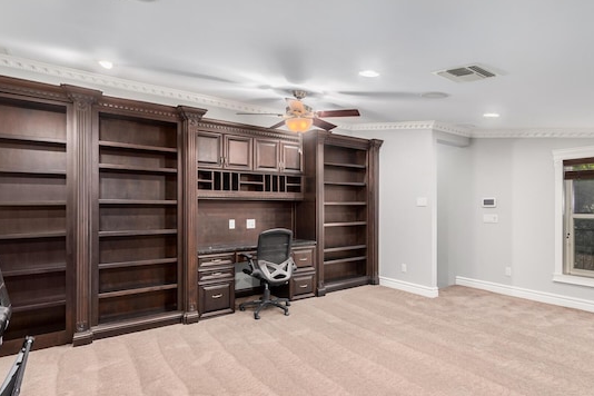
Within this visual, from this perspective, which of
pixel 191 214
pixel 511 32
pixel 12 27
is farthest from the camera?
pixel 191 214

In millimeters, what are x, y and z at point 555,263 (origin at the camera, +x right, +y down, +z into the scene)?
(3451, 869, 4633)

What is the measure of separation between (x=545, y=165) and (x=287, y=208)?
3.62 m

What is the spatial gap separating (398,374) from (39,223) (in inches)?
137

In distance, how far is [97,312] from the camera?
11.7 ft

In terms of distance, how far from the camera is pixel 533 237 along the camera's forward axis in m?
4.86

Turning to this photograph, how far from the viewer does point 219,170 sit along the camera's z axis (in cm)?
444

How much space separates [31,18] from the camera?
2517 mm

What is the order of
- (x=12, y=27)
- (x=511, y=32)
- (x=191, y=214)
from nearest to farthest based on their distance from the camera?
(x=511, y=32) < (x=12, y=27) < (x=191, y=214)

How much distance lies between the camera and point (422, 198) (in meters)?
5.13

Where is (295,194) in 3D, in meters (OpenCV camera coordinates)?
(-0.02, -0.05, 5.15)

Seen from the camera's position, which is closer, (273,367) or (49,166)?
(273,367)

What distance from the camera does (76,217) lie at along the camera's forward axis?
11.2 ft

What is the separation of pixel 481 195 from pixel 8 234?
19.0ft

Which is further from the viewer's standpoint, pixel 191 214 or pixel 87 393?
pixel 191 214

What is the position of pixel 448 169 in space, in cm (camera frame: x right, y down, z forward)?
(242, -45, 566)

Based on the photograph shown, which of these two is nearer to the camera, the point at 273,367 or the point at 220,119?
the point at 273,367

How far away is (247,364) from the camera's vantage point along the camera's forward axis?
2.92m

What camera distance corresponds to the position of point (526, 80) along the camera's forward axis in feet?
9.97

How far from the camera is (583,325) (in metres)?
3.78

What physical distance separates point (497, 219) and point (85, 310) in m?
5.33

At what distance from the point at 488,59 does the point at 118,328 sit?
406 centimetres

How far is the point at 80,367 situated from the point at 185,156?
215cm
